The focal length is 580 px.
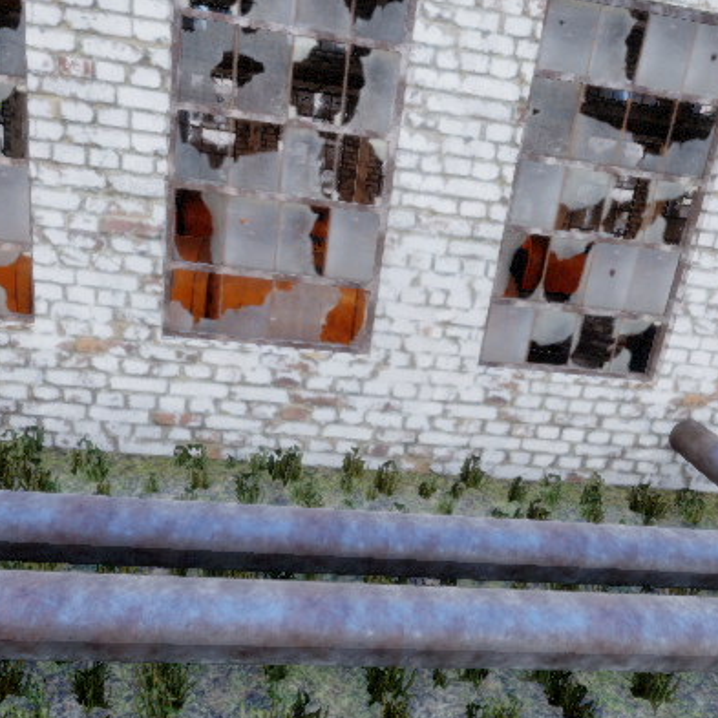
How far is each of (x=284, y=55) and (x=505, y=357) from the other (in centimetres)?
1704

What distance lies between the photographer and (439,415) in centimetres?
881

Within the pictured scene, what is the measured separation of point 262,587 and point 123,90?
5972mm

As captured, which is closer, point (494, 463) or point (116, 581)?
point (116, 581)

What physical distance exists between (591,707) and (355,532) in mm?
2698

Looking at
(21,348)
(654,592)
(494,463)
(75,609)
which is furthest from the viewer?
(494,463)

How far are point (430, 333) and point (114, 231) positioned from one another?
443 centimetres

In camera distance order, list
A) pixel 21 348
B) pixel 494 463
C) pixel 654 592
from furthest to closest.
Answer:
pixel 494 463
pixel 21 348
pixel 654 592

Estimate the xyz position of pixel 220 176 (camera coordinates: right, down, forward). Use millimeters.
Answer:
(-10163, -13593, 43123)

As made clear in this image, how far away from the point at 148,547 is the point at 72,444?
13.3 feet

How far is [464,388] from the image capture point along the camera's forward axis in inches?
342

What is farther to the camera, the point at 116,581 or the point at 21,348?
the point at 21,348

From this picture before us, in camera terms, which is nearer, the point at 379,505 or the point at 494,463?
the point at 379,505

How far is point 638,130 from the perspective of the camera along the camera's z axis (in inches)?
949

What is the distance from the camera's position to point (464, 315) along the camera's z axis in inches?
327

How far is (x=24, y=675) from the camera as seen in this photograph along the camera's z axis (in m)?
5.19

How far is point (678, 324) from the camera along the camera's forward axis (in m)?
8.55

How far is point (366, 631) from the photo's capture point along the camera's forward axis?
14.7ft

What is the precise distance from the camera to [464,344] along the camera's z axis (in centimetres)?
845

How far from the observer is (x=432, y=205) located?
7.76 meters

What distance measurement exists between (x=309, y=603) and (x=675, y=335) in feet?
22.8

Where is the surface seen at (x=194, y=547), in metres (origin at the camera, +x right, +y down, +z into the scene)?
(-1.43, 1.63, 5.29)

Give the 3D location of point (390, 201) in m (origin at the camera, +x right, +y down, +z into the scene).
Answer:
(0.43, -2.15, 7.81)
